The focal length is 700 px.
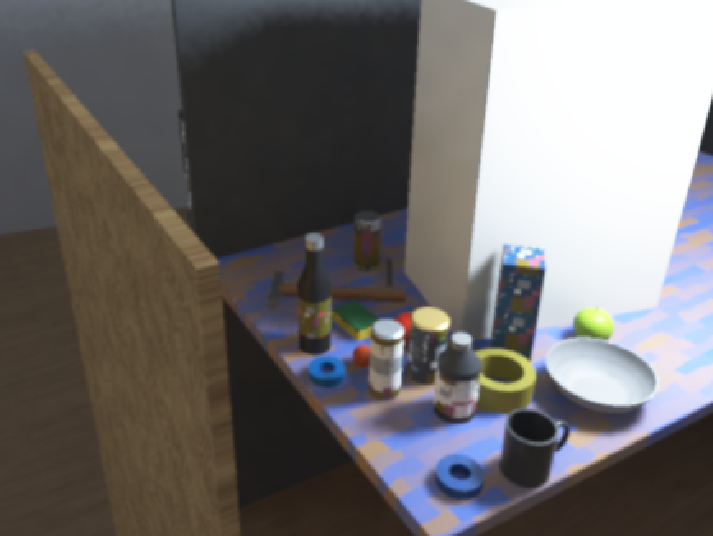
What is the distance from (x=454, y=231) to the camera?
130.3cm

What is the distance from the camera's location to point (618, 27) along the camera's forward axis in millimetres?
1131

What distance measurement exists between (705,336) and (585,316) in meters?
0.25

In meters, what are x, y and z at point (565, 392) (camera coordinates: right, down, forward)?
(0.336, 0.199, 1.185)

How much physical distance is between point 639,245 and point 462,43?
1.757 feet

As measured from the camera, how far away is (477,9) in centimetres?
109.7

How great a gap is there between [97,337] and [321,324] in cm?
39.9

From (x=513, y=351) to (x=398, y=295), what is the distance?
0.27 meters

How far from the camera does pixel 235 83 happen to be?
143.0 cm

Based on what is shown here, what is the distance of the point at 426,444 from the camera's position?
1.13 m

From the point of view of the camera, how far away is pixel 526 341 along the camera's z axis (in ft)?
4.18

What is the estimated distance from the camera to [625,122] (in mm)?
1228

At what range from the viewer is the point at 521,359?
4.076ft

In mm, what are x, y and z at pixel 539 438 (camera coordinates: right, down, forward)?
(271, 252, 1095)

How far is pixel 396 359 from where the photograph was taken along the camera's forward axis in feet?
3.83

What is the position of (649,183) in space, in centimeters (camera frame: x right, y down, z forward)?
(52.8, -15.5, 131.4)

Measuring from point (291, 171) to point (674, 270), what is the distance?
87.3 cm

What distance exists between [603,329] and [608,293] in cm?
11.9
